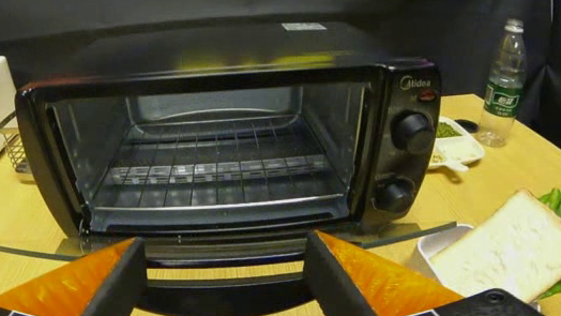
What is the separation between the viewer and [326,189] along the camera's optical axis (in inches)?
13.63

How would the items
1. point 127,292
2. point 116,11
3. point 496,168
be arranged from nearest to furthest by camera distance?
point 127,292 < point 496,168 < point 116,11

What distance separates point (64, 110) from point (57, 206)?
0.329 ft

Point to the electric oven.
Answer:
(233,141)

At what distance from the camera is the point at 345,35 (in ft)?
1.058

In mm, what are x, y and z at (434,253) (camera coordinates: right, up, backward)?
(141, -102, -281)

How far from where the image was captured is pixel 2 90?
448 millimetres

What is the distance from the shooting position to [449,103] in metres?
0.629

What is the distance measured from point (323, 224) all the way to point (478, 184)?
240 millimetres

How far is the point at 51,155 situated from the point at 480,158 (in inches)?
20.10

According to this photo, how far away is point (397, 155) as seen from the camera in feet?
0.898

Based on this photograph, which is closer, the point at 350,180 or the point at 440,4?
the point at 350,180

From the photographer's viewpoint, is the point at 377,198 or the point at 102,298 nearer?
the point at 102,298

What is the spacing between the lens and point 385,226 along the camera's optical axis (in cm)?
34.7

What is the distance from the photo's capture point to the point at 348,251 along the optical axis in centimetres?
14.1

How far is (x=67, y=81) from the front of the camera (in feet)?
0.658

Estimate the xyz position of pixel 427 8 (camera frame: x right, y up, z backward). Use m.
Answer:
(0.339, 0.353, -0.635)

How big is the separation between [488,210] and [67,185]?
447mm
